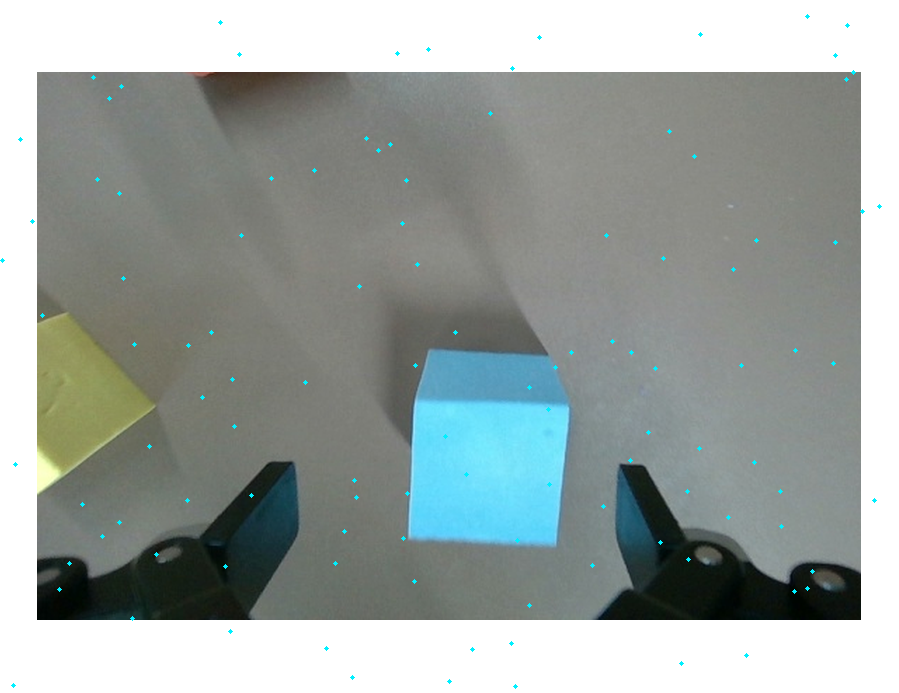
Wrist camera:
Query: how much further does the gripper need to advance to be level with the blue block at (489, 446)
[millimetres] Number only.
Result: 47
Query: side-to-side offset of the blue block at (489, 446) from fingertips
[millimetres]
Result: right by 10
